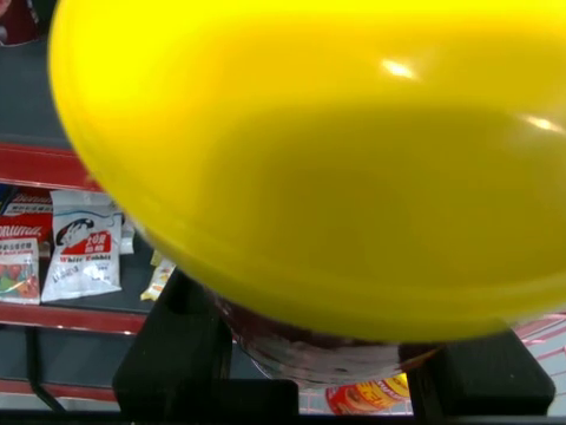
**what is distance between the spot at pixel 22,198 and the spot at pixel 58,174
(in inches) Number only.**
21.1

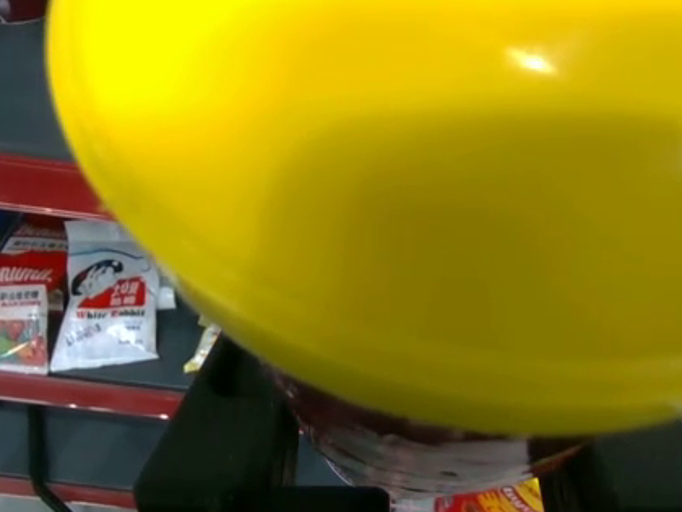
**what is distance between the spot at pixel 132,337 and the spot at pixel 106,444
(in inches) Number only.**
17.3

